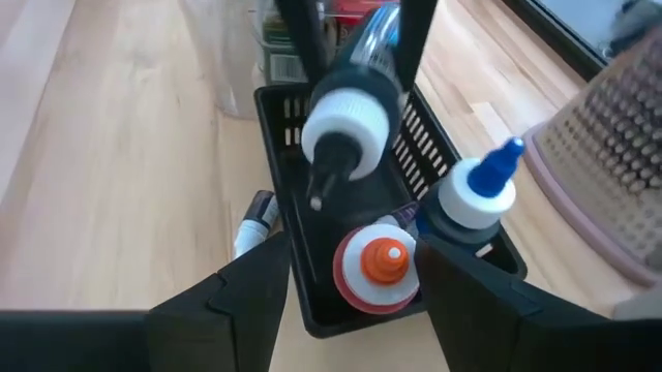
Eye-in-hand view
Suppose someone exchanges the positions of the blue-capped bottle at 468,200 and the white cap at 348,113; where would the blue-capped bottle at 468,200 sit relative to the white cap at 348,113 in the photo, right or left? left
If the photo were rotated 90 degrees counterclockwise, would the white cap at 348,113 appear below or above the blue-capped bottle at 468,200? below
